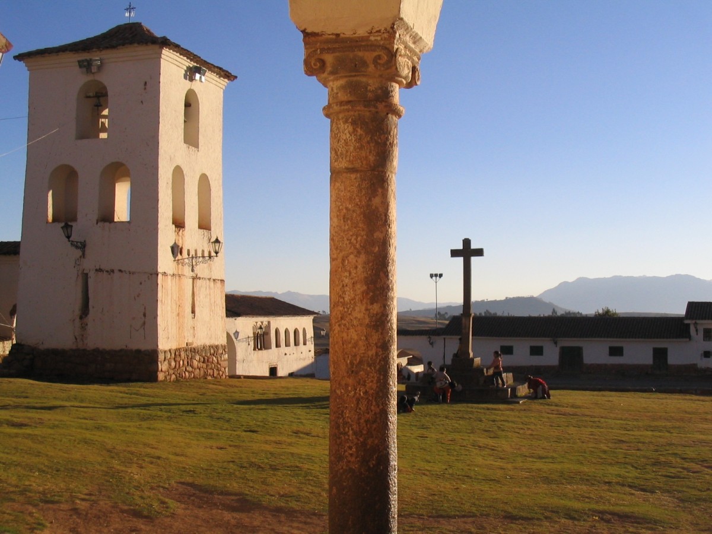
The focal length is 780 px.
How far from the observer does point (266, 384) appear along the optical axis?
1983 centimetres

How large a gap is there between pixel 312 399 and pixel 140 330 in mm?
4439

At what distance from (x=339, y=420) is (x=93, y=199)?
15.2 meters

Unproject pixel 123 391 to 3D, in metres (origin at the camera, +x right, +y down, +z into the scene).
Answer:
(-4.70, 2.53, 15.77)

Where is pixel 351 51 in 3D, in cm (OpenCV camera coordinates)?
(-3, -128, 464)

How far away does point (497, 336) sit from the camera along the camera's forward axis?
3544 cm

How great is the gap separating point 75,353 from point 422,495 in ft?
41.1

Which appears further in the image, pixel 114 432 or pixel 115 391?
pixel 115 391

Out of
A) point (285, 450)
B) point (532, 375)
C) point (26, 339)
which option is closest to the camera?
point (285, 450)

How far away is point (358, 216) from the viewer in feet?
14.9

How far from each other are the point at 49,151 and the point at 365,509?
16.6m

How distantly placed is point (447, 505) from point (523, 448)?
394 cm

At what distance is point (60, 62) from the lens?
61.3ft

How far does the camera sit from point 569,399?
17.9 metres

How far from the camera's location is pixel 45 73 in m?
18.9

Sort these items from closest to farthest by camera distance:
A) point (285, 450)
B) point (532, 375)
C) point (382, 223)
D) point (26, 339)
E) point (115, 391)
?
point (382, 223) < point (285, 450) < point (115, 391) < point (26, 339) < point (532, 375)

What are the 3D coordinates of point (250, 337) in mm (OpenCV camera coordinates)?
(-4254, 2864, 31500)

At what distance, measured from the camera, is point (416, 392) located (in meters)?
16.5

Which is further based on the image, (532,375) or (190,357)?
(532,375)

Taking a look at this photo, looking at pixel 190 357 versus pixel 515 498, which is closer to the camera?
pixel 515 498

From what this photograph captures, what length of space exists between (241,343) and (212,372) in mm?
10627

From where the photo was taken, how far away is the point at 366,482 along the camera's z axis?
14.5ft

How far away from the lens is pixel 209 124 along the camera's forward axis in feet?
66.4
